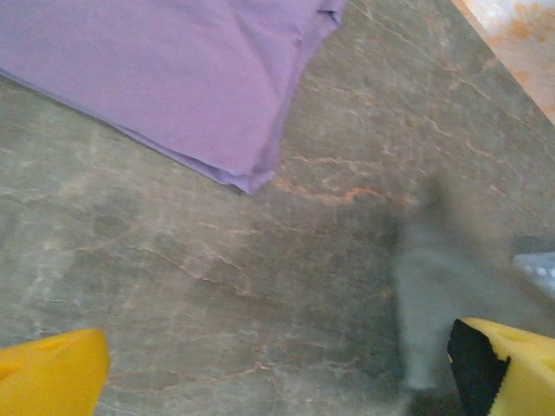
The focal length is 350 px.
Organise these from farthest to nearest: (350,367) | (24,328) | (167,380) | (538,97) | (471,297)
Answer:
(538,97) → (471,297) → (350,367) → (167,380) → (24,328)

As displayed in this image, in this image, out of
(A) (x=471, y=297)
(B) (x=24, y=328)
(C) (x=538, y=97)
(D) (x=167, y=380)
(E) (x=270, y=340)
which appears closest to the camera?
(B) (x=24, y=328)

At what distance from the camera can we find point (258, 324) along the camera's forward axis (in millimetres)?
304

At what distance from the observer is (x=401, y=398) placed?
1.221 ft

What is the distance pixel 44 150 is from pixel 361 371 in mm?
341

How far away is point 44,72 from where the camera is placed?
0.220 m

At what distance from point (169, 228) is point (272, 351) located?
0.143 meters

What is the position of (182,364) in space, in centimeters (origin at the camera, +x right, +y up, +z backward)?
(-7.6, -12.6, -27.6)

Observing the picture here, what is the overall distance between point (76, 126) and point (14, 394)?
0.746 ft

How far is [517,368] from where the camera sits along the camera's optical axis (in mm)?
68

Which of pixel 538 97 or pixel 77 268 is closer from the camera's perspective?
pixel 77 268

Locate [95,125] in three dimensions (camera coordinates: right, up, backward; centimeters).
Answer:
(-13.3, 6.0, -25.2)

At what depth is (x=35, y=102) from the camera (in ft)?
0.775

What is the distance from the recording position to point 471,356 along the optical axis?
0.276ft

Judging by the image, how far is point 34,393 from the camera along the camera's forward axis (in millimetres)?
67

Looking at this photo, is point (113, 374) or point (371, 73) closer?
point (113, 374)

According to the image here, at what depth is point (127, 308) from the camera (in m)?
0.259

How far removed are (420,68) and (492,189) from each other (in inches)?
7.12

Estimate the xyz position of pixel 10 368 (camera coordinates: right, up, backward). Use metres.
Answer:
(-0.055, -0.033, -0.070)

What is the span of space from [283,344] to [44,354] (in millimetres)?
262

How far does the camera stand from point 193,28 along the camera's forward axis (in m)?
0.262

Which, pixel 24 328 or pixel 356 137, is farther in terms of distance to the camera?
pixel 356 137
